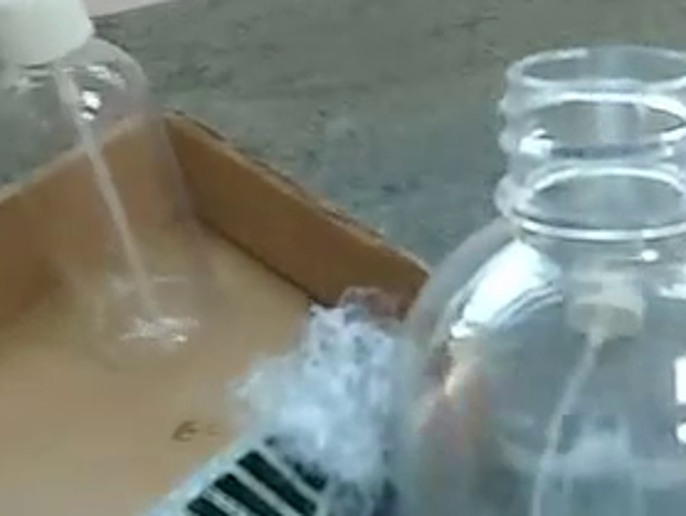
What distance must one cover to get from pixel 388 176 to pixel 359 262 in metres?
0.08

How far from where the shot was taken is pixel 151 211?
12.25 inches

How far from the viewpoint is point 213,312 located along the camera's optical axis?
345 millimetres

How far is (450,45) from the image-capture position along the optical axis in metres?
0.43

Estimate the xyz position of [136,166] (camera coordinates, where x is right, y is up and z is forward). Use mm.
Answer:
(-54, 24, 300)

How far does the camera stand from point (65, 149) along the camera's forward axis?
0.29m

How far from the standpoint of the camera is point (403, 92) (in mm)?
416

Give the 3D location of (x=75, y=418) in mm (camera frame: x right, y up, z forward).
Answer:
(-75, -45, 324)

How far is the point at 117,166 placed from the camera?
0.973 feet

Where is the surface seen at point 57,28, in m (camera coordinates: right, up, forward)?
(-0.067, 0.054, 0.269)

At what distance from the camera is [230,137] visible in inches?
16.21

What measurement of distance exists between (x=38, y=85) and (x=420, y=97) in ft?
0.56

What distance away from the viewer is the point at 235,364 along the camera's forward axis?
1.078 ft

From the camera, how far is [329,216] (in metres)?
0.31
